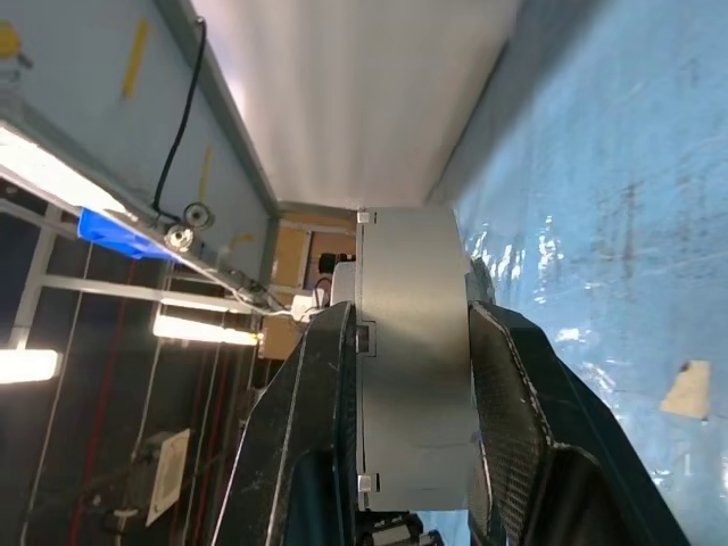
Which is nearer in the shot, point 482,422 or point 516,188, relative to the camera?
point 482,422

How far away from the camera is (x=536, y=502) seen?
0.063m

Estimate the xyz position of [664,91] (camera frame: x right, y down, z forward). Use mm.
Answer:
(163, -98, 235)

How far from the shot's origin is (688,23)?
0.226 metres

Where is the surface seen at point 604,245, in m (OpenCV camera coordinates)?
(0.149, -0.019, 0.269)

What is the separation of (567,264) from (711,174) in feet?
0.406

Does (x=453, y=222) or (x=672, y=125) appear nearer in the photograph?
(x=453, y=222)

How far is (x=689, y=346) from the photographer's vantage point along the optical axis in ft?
0.629

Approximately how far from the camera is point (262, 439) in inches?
2.47

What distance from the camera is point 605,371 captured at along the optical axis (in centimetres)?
24.8

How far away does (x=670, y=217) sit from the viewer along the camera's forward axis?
0.217 m

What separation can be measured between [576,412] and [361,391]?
0.151ft

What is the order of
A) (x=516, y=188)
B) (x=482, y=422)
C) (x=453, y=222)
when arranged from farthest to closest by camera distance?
(x=516, y=188) > (x=453, y=222) > (x=482, y=422)

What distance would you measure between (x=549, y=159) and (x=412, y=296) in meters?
0.332

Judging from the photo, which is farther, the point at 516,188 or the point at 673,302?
the point at 516,188

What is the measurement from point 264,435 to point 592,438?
45 millimetres

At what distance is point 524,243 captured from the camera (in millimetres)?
399

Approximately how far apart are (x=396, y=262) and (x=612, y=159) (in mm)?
239

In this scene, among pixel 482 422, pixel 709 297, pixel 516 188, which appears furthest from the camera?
pixel 516 188

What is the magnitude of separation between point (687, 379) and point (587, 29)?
28.1 cm

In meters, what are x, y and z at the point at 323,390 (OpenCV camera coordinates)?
(-0.005, 0.017, 0.068)

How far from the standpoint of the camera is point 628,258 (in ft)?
0.802

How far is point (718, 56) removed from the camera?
0.202m
